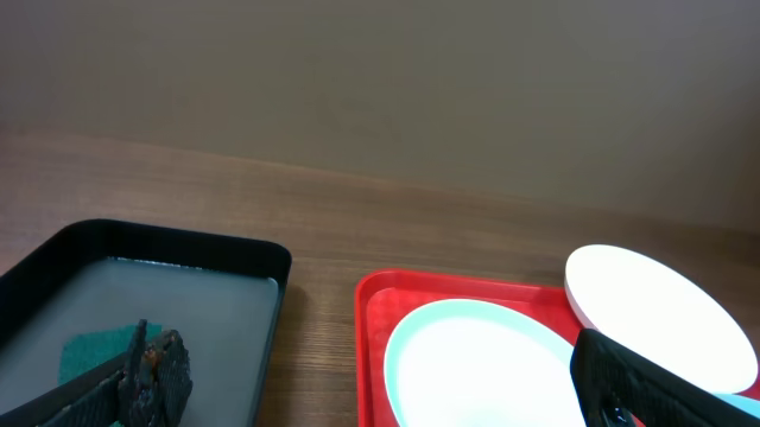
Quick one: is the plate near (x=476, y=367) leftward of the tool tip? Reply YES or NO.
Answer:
NO
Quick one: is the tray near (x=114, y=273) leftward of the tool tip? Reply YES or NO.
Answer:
YES
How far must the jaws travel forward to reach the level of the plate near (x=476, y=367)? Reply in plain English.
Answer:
Roughly 162mm.
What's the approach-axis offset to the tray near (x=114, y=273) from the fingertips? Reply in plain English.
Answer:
201mm from the fingertips.
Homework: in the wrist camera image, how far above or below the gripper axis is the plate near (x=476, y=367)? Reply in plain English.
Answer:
Just 184mm down.
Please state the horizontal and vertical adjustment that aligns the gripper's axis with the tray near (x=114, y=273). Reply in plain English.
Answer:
It's 228mm left and 117mm down in the gripper's frame.
